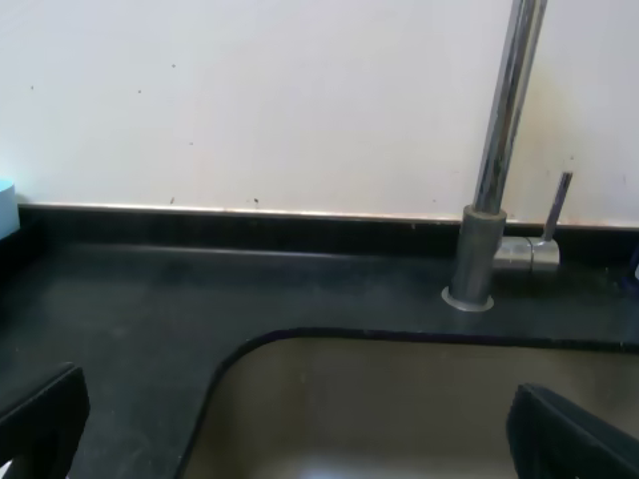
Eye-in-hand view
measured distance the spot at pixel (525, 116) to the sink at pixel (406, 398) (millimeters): 320
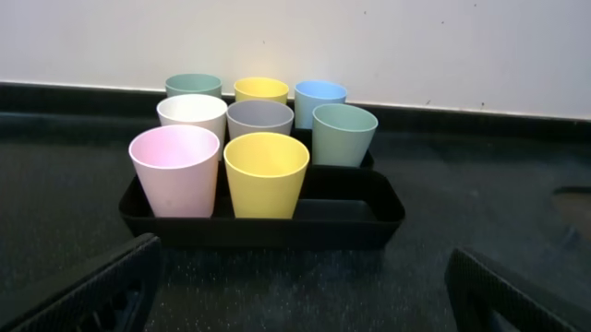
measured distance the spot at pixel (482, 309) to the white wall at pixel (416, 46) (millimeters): 458
